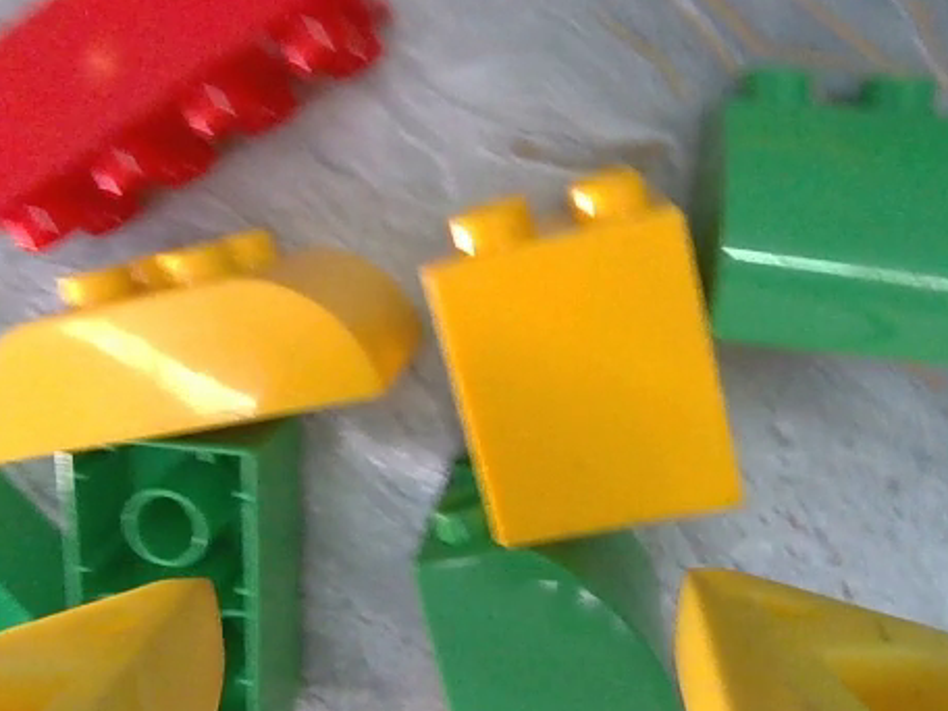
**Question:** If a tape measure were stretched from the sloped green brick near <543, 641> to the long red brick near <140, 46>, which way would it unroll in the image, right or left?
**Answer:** left

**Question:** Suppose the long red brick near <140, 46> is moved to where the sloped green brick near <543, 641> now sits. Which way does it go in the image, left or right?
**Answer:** right

